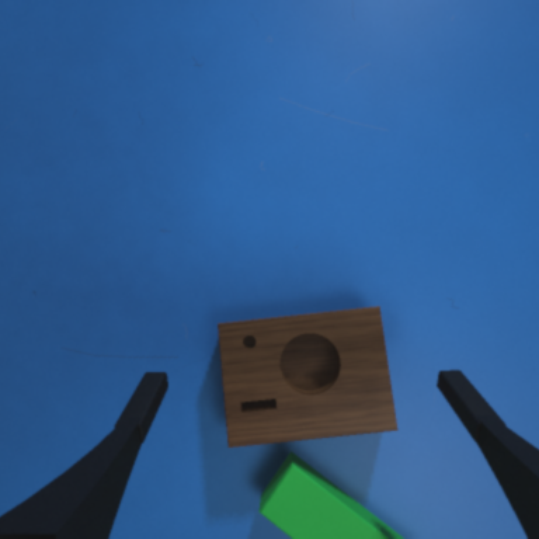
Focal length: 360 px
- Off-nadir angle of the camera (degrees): 7°
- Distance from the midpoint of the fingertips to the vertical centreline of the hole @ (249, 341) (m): 0.03 metres
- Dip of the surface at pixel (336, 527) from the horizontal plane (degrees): 0°
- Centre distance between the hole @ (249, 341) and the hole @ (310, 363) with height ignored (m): 0.03 metres
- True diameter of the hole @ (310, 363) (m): 0.03 metres
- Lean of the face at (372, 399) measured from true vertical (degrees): 90°
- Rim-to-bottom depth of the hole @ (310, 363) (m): 0.01 metres
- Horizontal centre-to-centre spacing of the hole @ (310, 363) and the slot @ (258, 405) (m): 0.03 metres
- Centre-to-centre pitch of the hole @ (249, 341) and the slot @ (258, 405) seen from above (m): 0.03 metres
